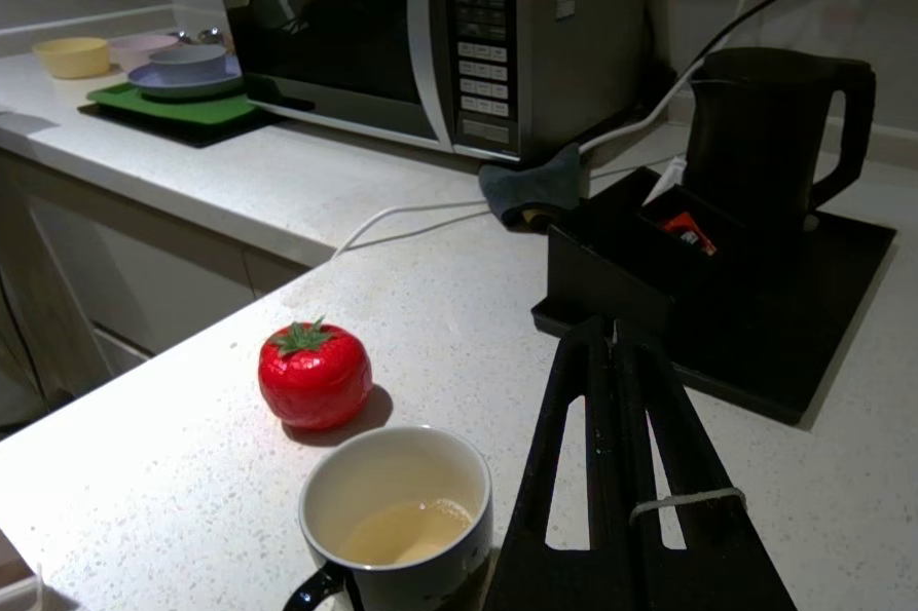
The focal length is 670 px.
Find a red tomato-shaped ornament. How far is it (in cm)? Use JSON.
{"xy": [316, 374], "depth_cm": 44.9}
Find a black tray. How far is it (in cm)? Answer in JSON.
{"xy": [816, 298], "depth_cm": 62.8}
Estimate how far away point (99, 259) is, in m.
1.089
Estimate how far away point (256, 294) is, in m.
0.877
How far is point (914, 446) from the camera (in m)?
0.485
